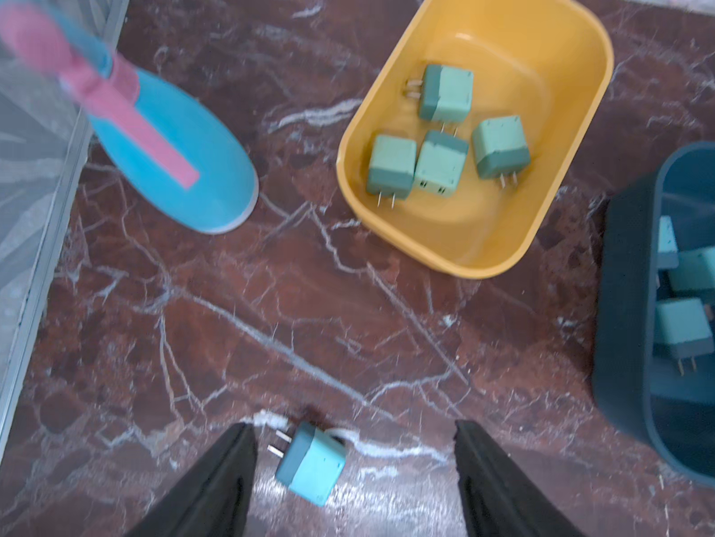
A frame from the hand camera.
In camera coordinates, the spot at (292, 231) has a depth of 0.289 meters.
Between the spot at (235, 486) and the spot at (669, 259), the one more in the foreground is the spot at (235, 486).
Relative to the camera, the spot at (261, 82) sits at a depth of 0.305 meters.
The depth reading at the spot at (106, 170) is 0.286 meters.
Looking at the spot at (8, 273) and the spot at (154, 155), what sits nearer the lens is the spot at (154, 155).
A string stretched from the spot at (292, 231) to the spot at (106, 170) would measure 0.189 meters.
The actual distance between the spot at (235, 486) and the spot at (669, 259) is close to 0.371 meters.
